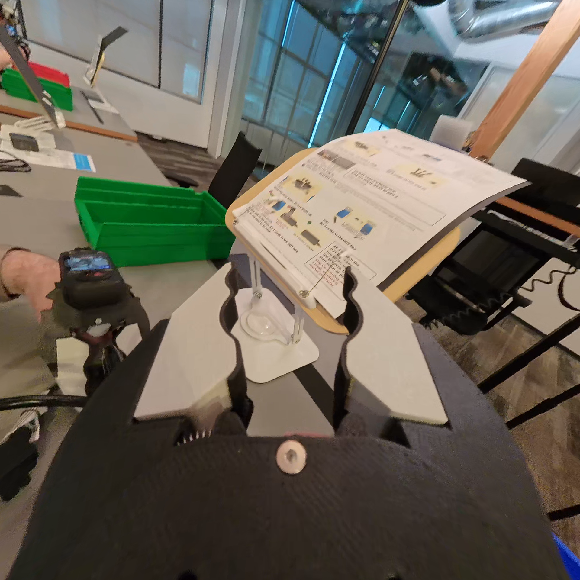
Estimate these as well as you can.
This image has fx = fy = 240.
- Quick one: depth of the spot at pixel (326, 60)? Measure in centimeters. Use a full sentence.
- The camera sees the spot at pixel (326, 60) at a depth of 491.7 centimeters.
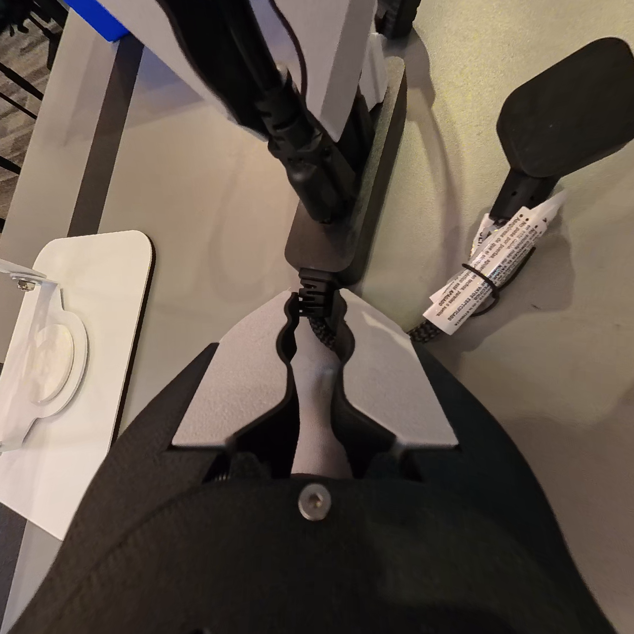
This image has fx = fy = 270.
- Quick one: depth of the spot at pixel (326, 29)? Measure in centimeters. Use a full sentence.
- The camera sees the spot at pixel (326, 29) at a depth of 5.7 centimeters.
